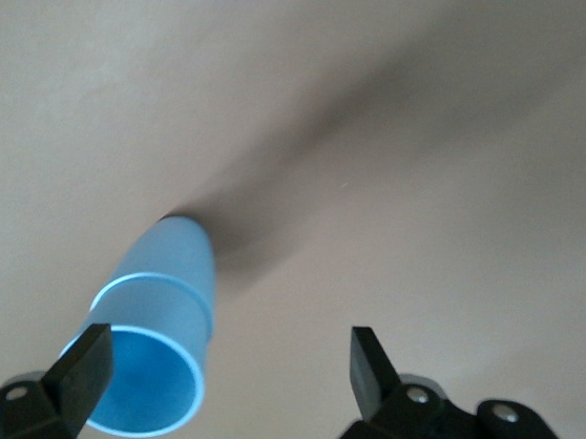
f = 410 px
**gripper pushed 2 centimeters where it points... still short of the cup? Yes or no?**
Yes

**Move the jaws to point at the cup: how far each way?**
4.1 centimeters to the left; 0.1 centimeters up

